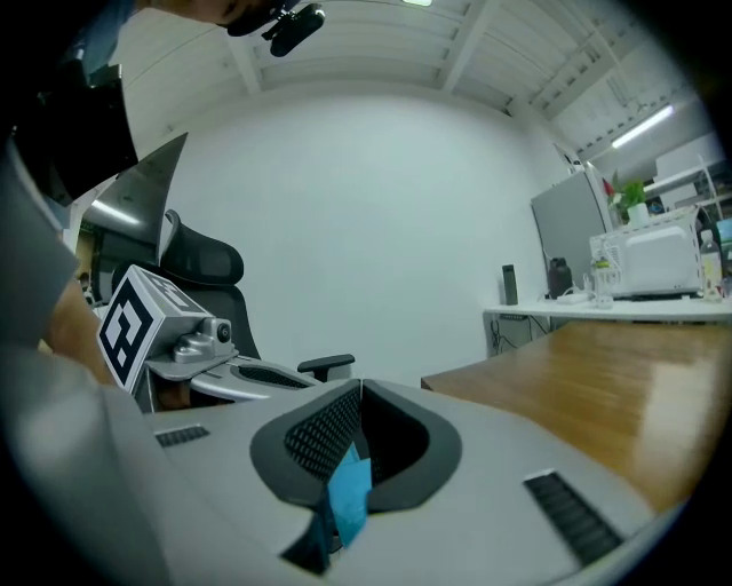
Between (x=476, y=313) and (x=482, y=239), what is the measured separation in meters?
0.422

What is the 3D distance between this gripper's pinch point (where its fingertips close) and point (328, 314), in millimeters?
686

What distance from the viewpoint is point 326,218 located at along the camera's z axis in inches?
31.43

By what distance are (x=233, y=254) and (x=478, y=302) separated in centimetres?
114.0

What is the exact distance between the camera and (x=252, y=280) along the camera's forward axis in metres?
0.754

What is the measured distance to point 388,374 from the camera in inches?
30.61

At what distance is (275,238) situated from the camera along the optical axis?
2.540 feet

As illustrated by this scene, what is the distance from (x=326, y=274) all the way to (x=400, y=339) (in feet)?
1.528

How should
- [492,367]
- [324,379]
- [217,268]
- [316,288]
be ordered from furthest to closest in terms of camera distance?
[316,288], [324,379], [217,268], [492,367]

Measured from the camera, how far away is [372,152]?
83.6 centimetres

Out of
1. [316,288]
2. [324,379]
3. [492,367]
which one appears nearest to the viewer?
[492,367]

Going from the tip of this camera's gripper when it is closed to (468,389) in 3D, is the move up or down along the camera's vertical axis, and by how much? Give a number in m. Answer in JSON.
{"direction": "down", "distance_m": 0.104}

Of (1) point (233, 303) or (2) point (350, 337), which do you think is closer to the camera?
(1) point (233, 303)

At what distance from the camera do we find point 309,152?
0.810 m

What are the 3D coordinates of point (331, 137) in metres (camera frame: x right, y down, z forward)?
(-0.199, -0.917, 0.824)

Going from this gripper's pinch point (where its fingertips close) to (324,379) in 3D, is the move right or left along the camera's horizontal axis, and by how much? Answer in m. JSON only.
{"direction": "left", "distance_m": 0.161}

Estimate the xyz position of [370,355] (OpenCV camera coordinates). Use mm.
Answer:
(27, 302, 777)

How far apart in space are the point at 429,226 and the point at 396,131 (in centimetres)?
69.7

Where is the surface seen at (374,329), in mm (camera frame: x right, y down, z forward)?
(47, 177, 786)

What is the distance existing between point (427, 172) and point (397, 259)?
0.579m

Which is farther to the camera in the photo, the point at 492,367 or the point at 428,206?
the point at 428,206

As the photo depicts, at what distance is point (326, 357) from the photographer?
75.8cm

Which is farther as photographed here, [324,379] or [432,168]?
[432,168]

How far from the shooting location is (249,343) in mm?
531

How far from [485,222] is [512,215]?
29.3cm

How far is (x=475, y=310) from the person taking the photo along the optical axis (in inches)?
32.86

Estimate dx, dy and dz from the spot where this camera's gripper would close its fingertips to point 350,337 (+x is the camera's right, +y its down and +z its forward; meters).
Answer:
(-0.056, 0.159, 0.668)
